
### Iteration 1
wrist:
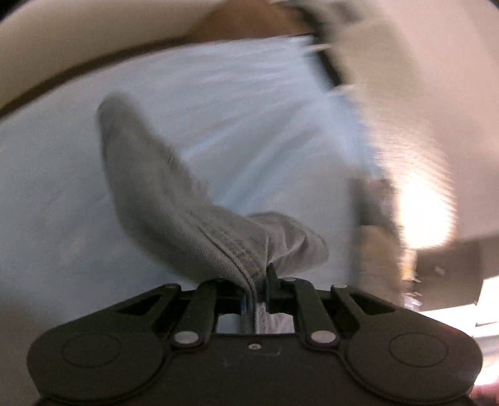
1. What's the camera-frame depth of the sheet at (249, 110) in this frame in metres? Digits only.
0.478
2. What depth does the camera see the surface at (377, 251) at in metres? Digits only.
0.675
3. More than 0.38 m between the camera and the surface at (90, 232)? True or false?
False

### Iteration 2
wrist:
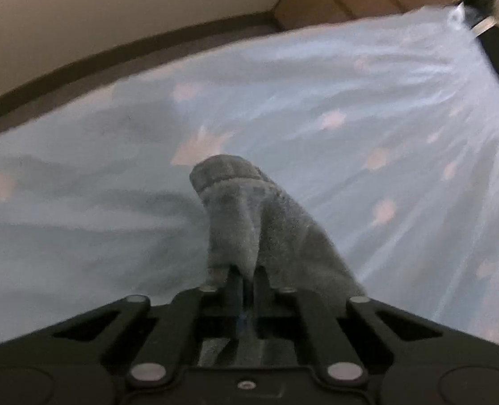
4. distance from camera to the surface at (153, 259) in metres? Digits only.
0.193

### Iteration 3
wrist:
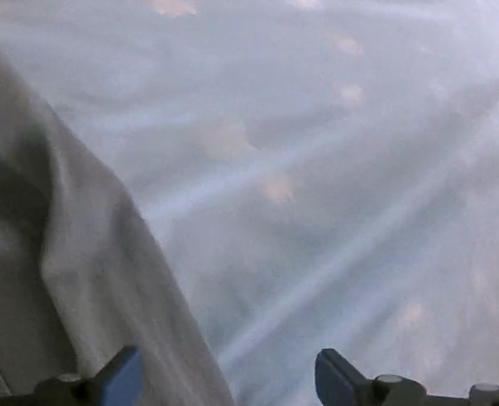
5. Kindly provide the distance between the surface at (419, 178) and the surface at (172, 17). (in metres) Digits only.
0.272

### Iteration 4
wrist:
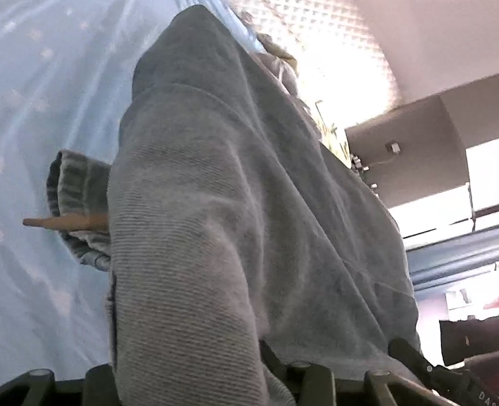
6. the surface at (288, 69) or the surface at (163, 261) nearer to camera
surface at (163, 261)
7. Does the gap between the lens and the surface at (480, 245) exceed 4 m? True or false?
False
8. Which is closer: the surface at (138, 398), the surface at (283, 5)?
surface at (138, 398)

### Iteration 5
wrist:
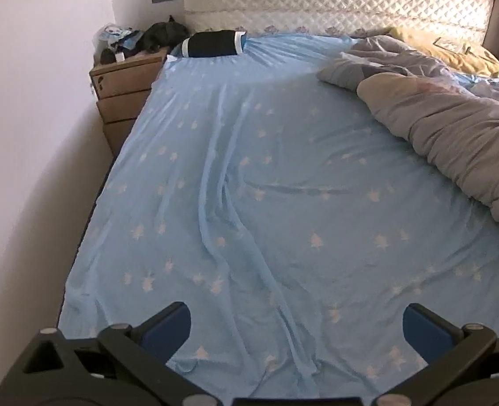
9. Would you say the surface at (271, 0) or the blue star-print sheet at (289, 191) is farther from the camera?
surface at (271, 0)
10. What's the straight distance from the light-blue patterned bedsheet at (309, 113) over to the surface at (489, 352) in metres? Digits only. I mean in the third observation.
0.348
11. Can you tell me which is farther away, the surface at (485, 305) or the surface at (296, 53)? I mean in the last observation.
surface at (296, 53)
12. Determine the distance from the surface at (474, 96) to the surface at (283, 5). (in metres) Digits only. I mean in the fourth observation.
1.165
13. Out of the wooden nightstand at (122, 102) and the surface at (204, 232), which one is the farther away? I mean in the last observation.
wooden nightstand at (122, 102)
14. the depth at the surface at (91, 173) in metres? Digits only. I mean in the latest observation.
1.476
